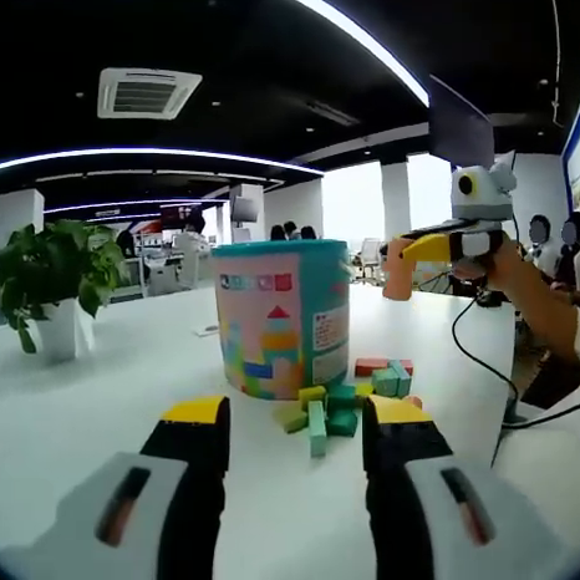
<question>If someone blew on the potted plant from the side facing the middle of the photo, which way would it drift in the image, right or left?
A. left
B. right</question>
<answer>A</answer>
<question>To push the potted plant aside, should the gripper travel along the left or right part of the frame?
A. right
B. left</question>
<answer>B</answer>
